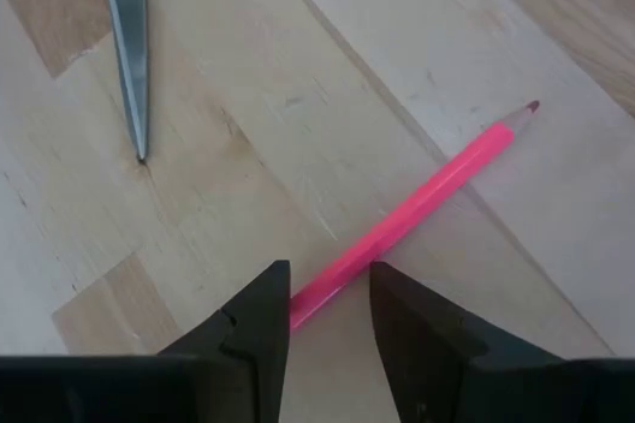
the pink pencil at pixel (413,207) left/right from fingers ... 2.3 cm right
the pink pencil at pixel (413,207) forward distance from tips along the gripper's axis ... 0.7 cm
